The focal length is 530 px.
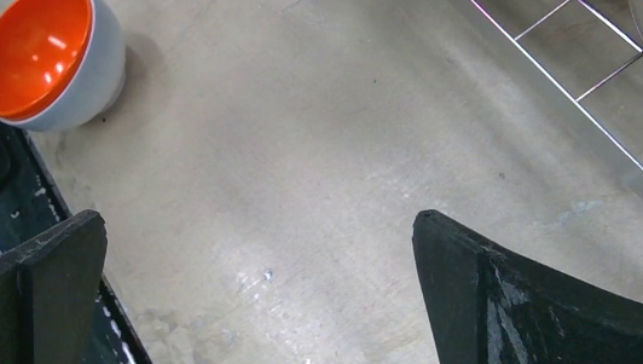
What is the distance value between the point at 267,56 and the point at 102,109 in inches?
5.14

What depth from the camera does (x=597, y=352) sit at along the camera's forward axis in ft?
0.239

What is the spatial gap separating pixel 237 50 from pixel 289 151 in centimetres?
9.3

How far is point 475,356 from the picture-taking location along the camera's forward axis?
112mm

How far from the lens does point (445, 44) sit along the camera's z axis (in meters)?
0.302

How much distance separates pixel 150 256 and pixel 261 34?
17.1 centimetres

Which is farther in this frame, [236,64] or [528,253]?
[236,64]

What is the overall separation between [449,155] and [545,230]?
0.059 meters

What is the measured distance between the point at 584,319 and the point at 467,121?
0.218 meters

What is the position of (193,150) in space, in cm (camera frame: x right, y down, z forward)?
(-8.9, -2.2, 35.7)

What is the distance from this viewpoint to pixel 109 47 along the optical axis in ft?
1.153

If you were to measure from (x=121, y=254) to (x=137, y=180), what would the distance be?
0.054m

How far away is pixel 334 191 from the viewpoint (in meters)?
0.306

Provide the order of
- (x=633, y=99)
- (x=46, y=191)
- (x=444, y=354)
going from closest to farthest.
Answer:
(x=444, y=354) → (x=633, y=99) → (x=46, y=191)

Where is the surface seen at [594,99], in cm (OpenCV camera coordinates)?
(12.9, -4.0, 26.4)

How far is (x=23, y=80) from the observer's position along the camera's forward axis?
388 mm

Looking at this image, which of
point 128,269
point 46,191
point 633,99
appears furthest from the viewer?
point 46,191

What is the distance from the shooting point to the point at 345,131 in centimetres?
31.3

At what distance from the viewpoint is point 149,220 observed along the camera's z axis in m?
0.357

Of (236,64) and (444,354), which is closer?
(444,354)

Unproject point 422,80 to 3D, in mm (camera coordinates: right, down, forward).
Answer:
(56, -57, 302)

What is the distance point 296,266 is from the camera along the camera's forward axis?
30.3cm

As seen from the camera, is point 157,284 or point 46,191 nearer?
point 157,284
